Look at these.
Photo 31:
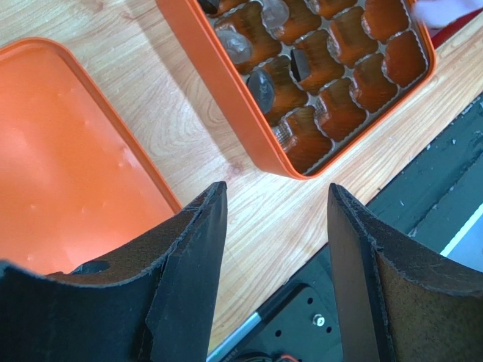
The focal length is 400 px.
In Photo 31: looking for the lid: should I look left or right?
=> left
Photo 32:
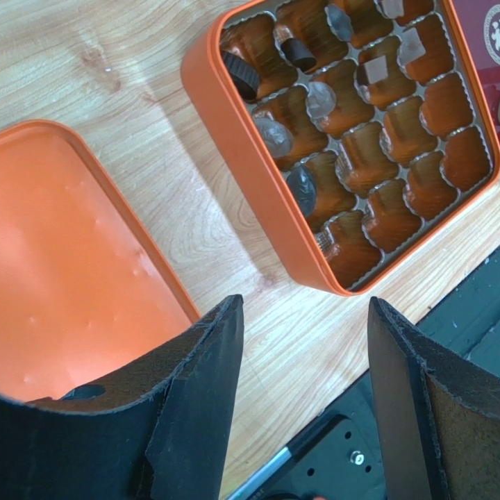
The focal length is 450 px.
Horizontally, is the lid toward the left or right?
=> left
